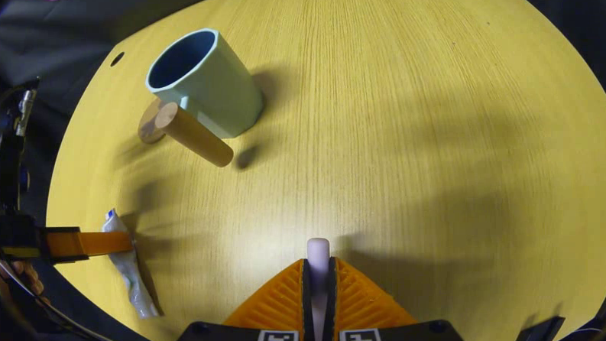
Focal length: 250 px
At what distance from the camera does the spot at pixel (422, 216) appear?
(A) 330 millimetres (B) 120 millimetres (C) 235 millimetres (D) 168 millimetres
(D) 168 millimetres
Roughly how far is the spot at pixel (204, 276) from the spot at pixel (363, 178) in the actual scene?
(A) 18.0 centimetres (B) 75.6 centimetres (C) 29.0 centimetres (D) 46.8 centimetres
(A) 18.0 centimetres
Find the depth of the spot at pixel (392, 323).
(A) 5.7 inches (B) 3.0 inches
(B) 3.0 inches
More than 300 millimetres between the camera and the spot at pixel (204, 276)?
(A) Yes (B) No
(B) No
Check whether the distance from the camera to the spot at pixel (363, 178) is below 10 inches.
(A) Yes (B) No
(A) Yes
